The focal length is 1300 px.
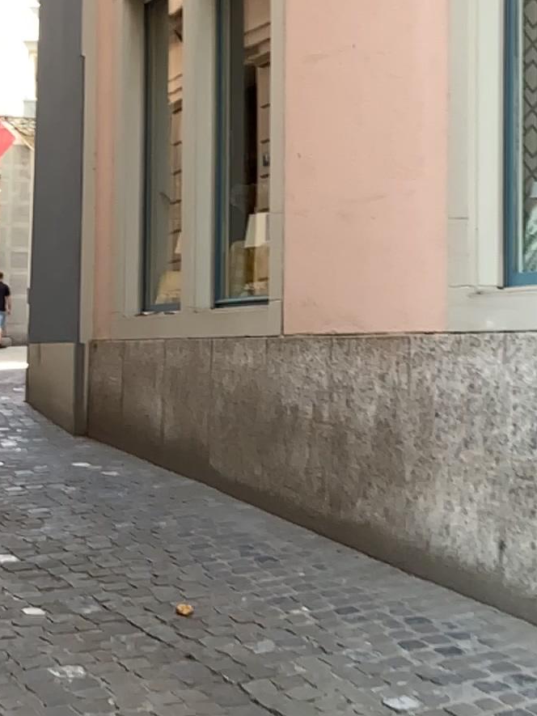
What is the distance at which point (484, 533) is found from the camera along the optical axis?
15.4 feet

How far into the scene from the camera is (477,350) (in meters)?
4.70

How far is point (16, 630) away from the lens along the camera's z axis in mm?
4195

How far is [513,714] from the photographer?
363 cm

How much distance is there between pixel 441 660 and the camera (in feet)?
13.4
